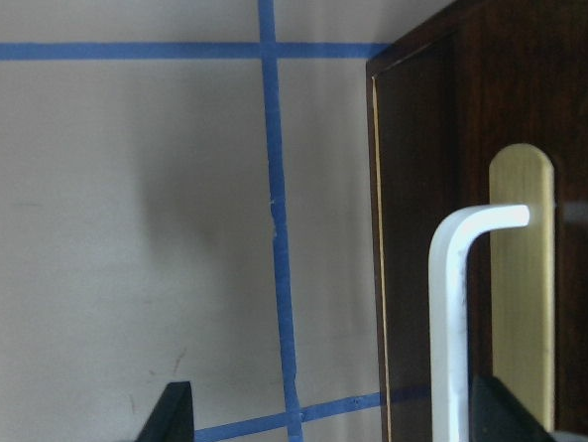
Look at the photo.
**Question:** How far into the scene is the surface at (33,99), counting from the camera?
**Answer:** 260 millimetres

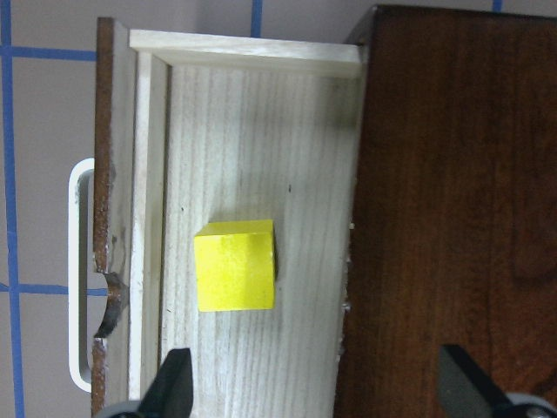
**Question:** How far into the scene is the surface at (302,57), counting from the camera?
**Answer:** 235 millimetres

